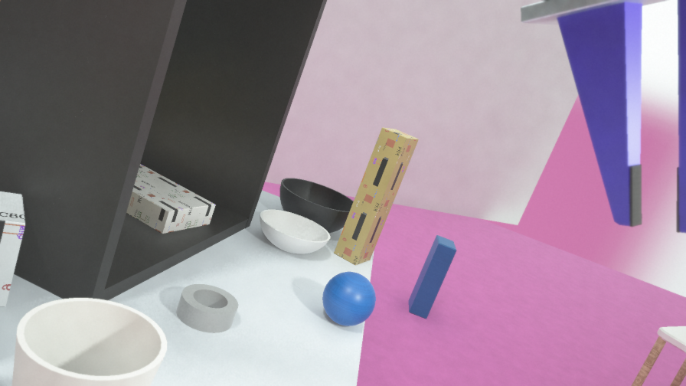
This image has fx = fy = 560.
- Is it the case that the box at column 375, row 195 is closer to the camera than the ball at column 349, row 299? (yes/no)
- no
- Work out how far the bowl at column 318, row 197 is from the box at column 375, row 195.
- 17.9 centimetres
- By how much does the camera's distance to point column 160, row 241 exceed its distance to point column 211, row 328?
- 10.3 centimetres
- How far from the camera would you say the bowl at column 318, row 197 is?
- 92.0 centimetres
